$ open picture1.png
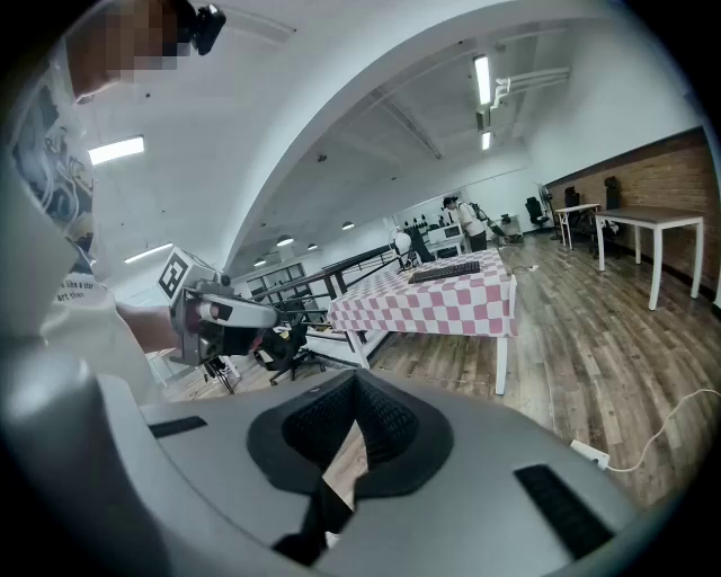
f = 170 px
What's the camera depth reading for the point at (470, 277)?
~32.6 in
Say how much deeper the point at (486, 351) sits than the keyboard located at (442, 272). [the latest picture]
~8.4 in
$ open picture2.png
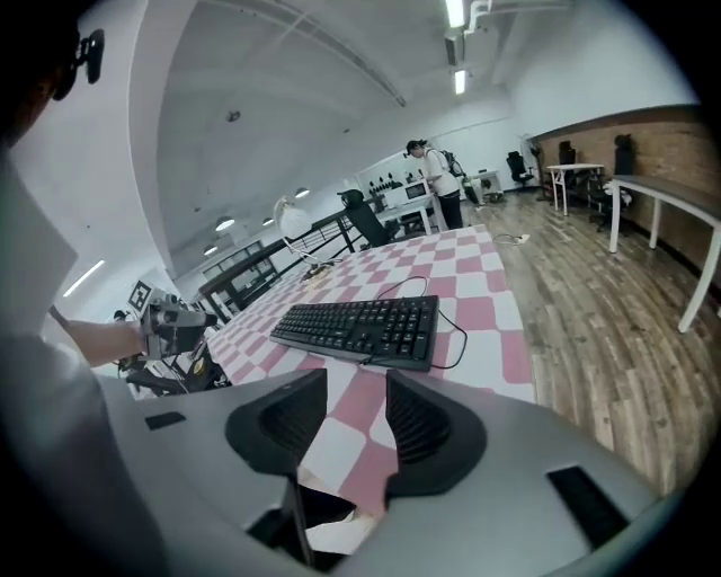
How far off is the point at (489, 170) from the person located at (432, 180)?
~158.6 in
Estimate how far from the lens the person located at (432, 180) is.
~80.4 in
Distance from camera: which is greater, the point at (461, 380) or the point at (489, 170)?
the point at (489, 170)
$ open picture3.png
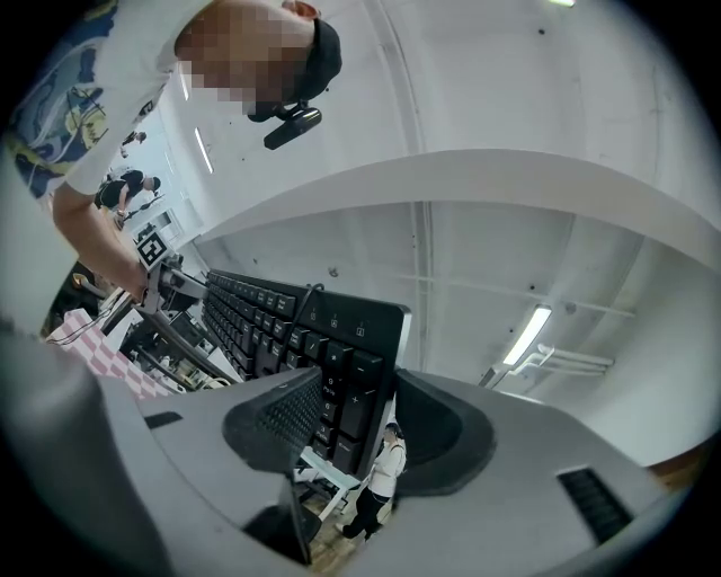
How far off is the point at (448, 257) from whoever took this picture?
~89.3 in
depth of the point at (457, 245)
~82.2 in
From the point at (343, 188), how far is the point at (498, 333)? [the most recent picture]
~130.5 in
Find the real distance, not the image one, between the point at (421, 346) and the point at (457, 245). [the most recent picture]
~107.4 in
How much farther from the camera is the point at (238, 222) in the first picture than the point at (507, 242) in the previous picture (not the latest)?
30.1 in
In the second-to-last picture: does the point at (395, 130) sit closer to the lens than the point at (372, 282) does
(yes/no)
no
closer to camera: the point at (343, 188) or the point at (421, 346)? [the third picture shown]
the point at (343, 188)
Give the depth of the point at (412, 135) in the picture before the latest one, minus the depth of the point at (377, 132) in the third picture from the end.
48.5 in
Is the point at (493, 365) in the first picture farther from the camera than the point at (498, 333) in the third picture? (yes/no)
no
